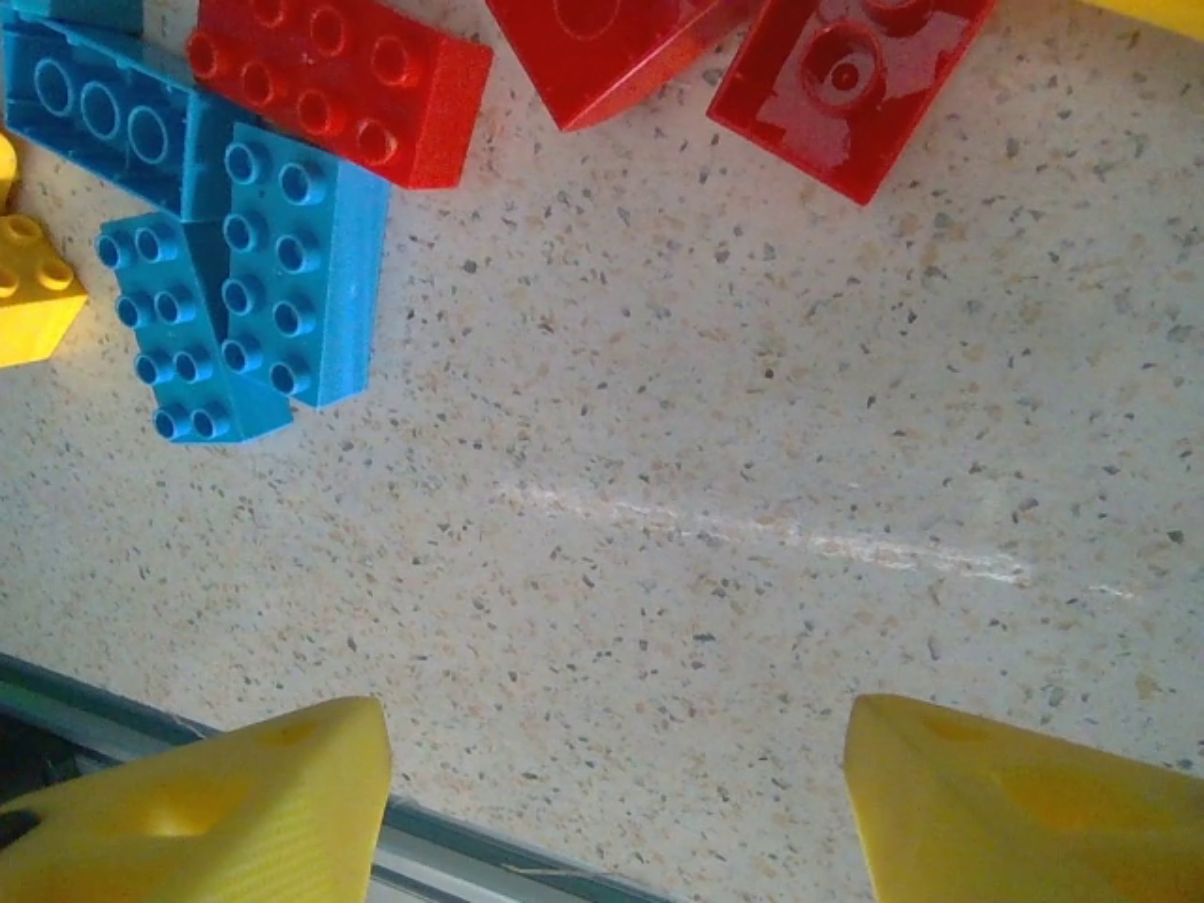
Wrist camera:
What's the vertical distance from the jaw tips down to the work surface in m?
About 0.090 metres
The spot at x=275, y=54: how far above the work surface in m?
About 0.020 metres
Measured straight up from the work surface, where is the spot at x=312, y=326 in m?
About 0.019 metres
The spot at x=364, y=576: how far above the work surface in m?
About 0.000 metres
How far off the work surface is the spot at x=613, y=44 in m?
About 0.023 metres
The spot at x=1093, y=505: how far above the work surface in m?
About 0.000 metres
